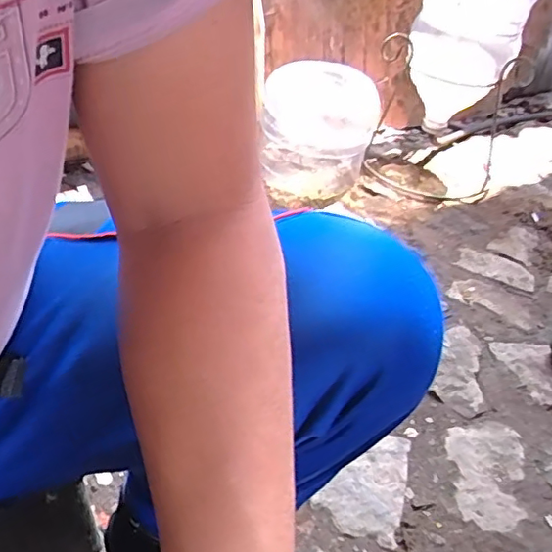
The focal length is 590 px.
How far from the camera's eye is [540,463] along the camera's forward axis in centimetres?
90.1

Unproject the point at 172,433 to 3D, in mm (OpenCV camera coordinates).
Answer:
(-49, 74, 273)

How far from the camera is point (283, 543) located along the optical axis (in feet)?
0.890

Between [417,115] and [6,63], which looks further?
[417,115]

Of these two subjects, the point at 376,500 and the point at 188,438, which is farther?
the point at 376,500

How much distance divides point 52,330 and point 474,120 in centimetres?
169.5

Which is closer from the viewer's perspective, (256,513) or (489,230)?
(256,513)

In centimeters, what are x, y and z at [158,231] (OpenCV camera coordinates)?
(-5.8, -2.2, 28.7)

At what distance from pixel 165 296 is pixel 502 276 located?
1114 mm

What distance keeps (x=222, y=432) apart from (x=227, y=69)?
16.5cm

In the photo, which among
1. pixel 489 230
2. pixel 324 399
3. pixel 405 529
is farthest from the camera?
pixel 489 230

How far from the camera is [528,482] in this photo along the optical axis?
0.877 metres

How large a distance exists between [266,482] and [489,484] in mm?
701

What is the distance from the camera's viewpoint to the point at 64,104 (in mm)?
255

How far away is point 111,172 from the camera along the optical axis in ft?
0.939

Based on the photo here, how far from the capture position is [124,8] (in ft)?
0.736

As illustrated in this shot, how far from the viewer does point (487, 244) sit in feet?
4.254

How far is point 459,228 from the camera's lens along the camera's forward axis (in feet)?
4.433

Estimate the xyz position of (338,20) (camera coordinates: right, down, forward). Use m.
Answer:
(0.159, -0.661, 1.524)

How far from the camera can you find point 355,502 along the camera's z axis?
0.819 m

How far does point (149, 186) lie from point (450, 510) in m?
0.734

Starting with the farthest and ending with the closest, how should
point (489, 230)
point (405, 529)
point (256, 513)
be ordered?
1. point (489, 230)
2. point (405, 529)
3. point (256, 513)

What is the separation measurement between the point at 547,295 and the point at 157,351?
3.736 feet
